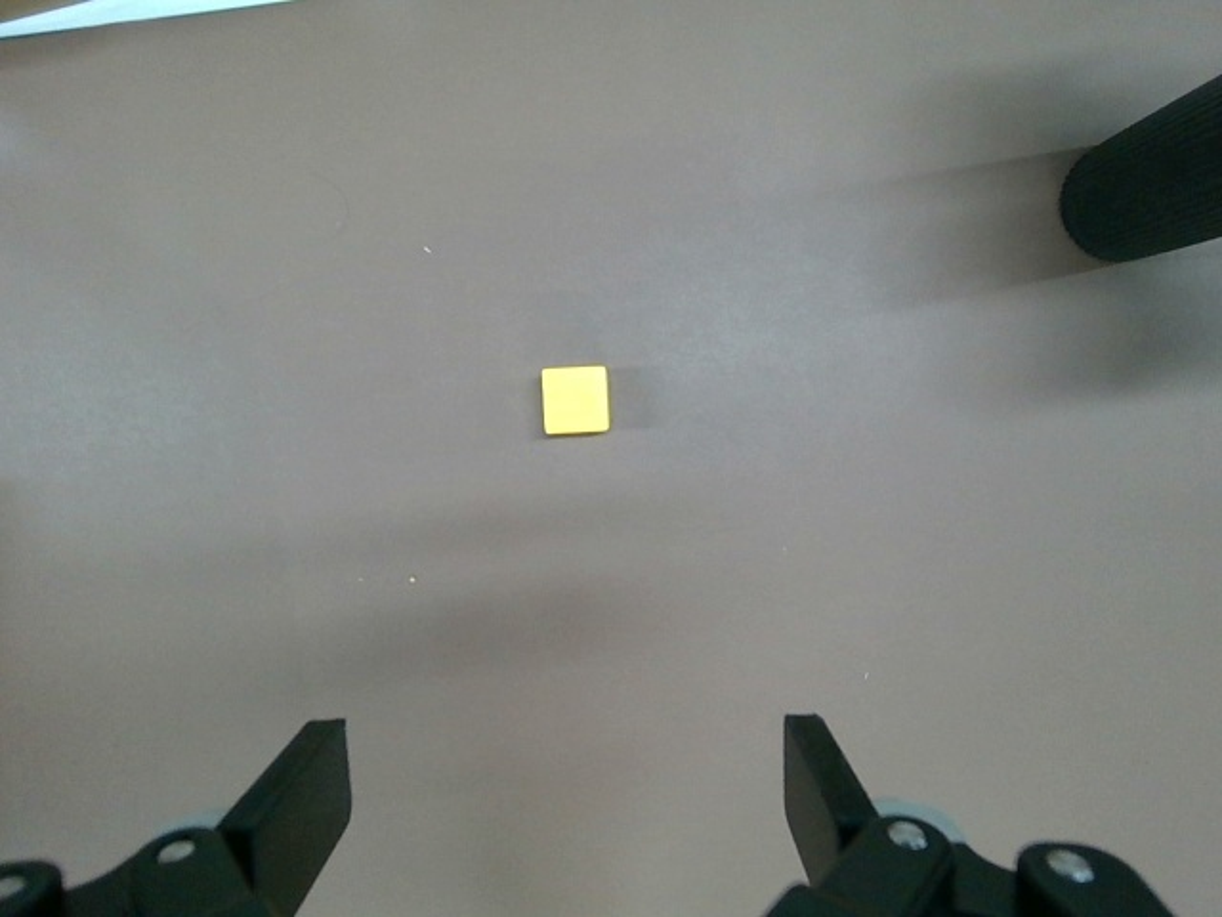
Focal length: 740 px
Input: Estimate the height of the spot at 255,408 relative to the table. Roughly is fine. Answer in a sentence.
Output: Its height is 0 cm.
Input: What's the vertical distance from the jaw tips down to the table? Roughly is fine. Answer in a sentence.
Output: The drop is 45 cm.
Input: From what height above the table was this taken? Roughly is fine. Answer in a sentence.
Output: It's 61 cm up.
